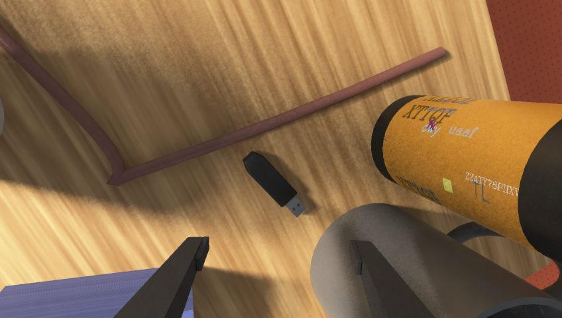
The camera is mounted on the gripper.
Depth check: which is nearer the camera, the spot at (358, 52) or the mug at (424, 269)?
The mug at (424, 269)
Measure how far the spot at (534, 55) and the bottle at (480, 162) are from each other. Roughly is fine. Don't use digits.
One hundred forty-six centimetres
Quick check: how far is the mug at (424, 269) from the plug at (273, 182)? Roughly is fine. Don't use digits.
Nine centimetres
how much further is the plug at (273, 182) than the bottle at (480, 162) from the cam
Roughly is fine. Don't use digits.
Six centimetres
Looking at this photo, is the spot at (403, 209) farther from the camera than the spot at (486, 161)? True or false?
True
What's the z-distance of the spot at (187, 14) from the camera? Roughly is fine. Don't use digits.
Twenty centimetres
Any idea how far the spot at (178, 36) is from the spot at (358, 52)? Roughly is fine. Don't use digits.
Ten centimetres
